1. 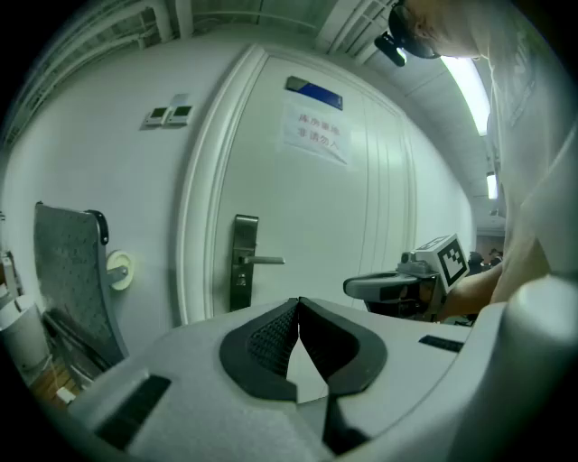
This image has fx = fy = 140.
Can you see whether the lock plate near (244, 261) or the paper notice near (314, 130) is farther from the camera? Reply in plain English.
The paper notice is the farther one.
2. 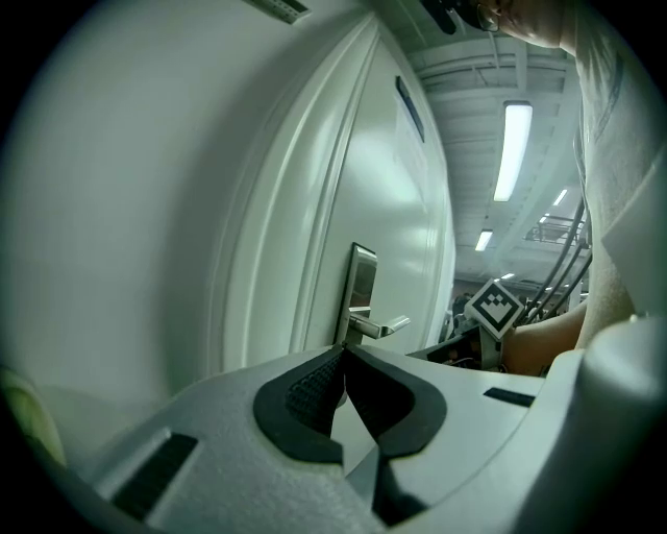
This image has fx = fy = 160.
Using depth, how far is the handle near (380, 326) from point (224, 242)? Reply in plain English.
~223 millimetres
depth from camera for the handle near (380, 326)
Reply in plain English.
It's 225 millimetres away.
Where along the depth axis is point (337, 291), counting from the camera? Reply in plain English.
It's about 231 millimetres away.
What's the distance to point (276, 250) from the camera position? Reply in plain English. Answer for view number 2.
Its depth is about 130 millimetres.
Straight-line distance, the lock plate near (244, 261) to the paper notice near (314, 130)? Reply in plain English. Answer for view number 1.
They're about 548 millimetres apart.
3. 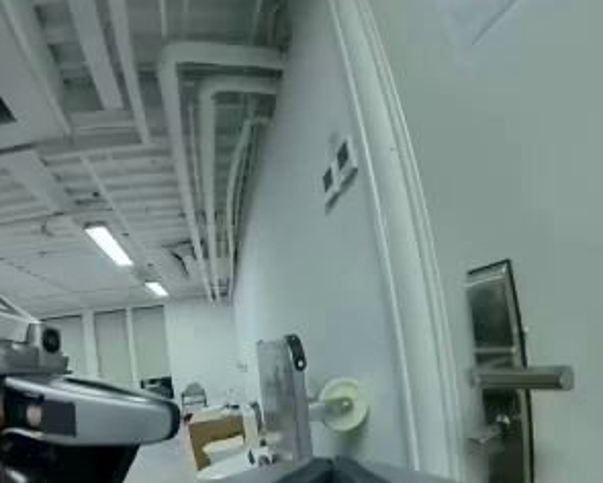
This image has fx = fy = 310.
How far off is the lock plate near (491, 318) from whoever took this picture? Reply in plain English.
322 millimetres.
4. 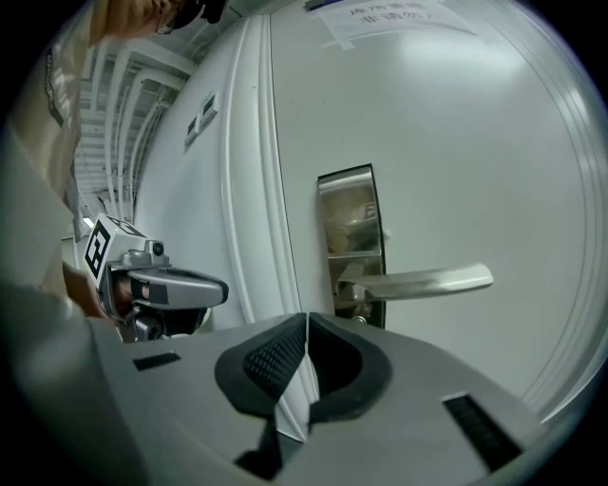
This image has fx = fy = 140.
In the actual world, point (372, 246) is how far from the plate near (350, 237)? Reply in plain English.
Estimated: 28 millimetres.
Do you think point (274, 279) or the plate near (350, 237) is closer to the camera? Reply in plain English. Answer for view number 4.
The closer one is the plate near (350, 237).
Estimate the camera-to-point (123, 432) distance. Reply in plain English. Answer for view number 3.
That's 136 millimetres.
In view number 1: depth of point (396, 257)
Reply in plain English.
608 millimetres, roughly.
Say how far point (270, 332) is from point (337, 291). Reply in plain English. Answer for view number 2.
Looks like 117 millimetres.
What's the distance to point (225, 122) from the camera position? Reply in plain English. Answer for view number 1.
It's about 367 millimetres away.
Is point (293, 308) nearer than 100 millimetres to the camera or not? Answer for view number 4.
no
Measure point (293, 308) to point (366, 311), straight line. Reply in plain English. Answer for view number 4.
Somewhere around 117 millimetres.
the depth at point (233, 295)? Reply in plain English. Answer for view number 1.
I'd say 404 millimetres.
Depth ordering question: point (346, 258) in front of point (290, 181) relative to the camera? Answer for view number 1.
no
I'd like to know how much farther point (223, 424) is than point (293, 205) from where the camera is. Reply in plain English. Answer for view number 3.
About 1747 millimetres further away.
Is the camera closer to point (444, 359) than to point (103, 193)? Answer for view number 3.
yes
